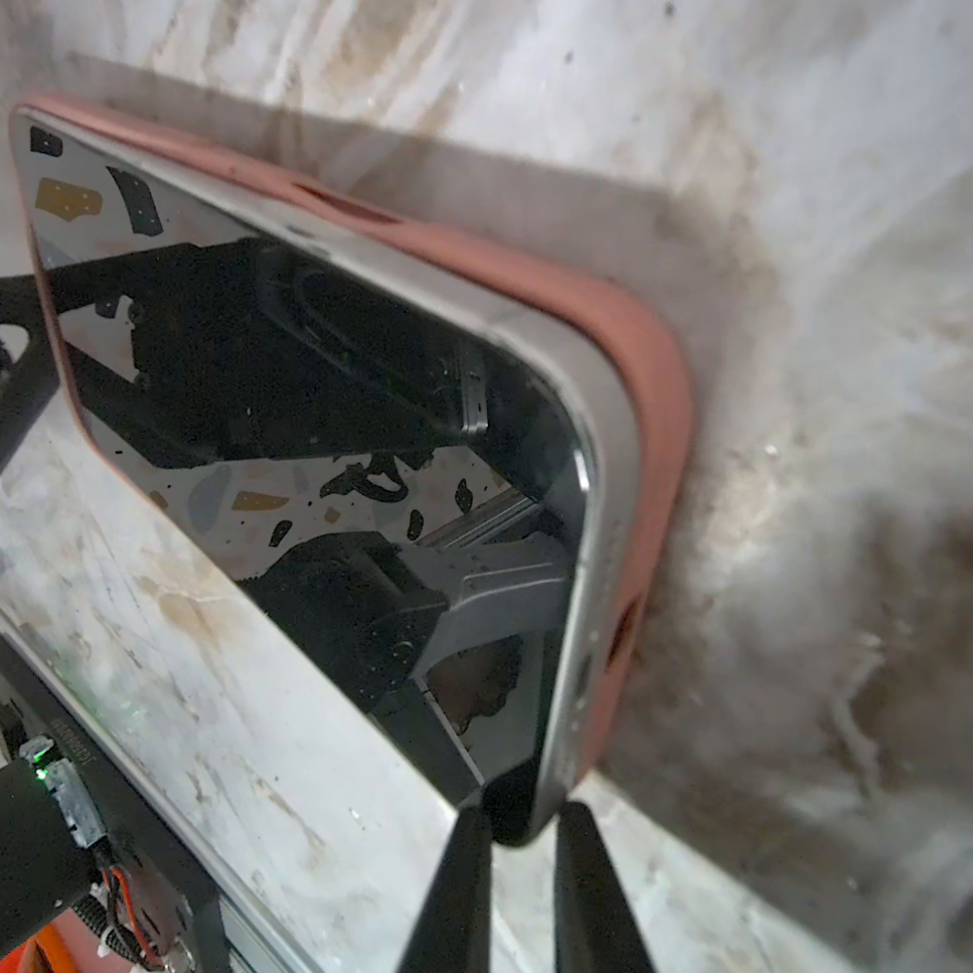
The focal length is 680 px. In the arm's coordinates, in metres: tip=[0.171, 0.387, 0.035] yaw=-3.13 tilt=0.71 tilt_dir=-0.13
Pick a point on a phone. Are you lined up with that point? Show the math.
Phone: pixel (303, 440)
Spot straight below the gripper: (583, 768)
Offset right in the image ≈ -0.038 m
Offset up in the image ≈ 0.047 m
Image right, in the arm's axes = (cos(yaw), sin(yaw)) = (cos(-3.13), sin(-3.13)) = (-1.000, -0.012)
Image up, in the arm's axes = (-sin(yaw), cos(yaw)) = (0.012, -1.000)
Move = offset right * image right + offset up * image up = -0.038 * (-1.000, -0.012) + 0.047 * (0.012, -1.000) = (0.039, -0.047) m
New position = tip + move = (0.171, 0.387) + (0.039, -0.047) = (0.210, 0.340) m
Length of the move = sqrt(0.039^2 + (-0.047)^2) = 0.061 m
Lined up (within 0.02 m)? 0.061 >= 0.02, so no
